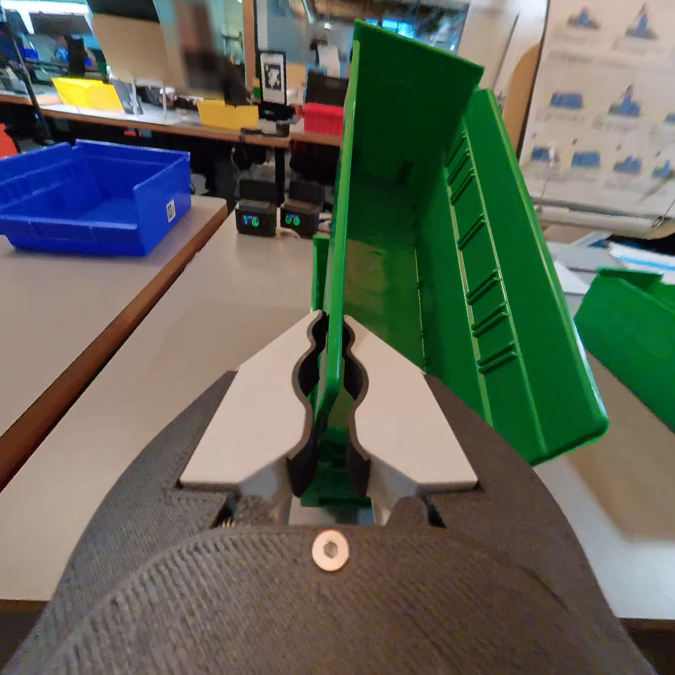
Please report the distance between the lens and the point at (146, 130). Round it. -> 165 cm.
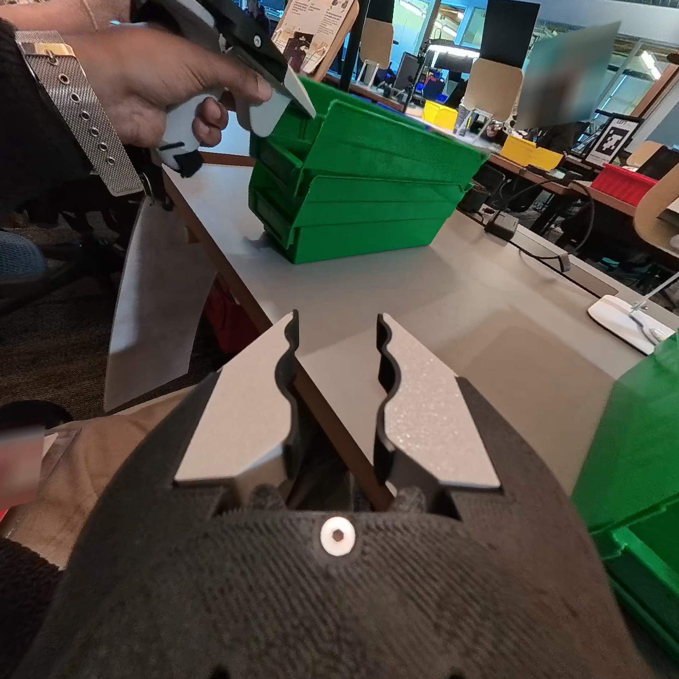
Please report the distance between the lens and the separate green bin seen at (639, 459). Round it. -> 18 cm.
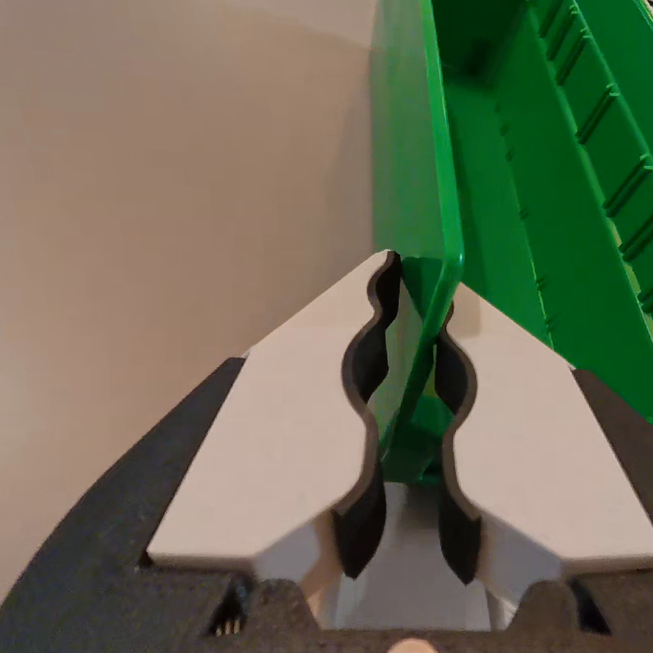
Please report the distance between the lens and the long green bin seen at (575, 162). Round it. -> 22 cm.
